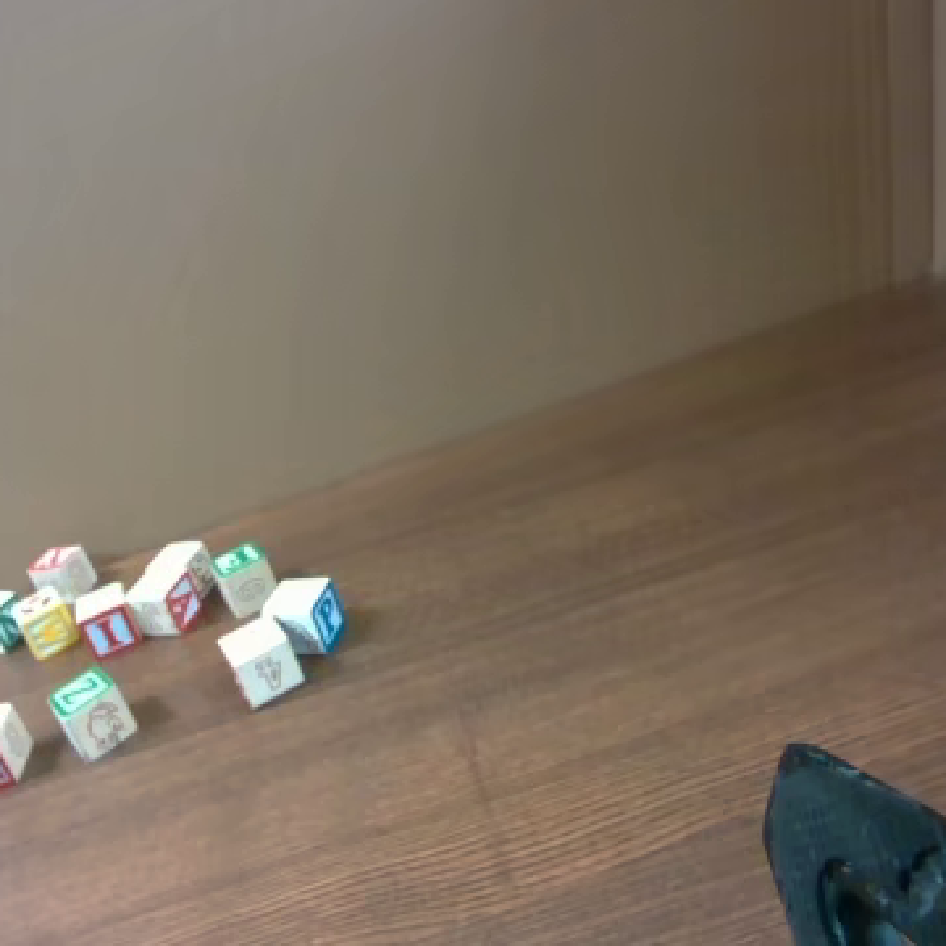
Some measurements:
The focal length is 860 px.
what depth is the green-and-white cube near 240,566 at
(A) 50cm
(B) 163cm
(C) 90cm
A

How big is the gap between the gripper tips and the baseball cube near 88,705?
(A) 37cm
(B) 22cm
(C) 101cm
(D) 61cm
A

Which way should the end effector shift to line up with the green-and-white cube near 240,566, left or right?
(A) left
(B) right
A

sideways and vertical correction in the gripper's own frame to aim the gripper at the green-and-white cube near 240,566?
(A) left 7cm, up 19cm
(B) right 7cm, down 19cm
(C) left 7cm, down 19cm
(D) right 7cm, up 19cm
C

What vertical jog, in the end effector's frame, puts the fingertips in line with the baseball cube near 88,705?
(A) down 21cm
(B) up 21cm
A

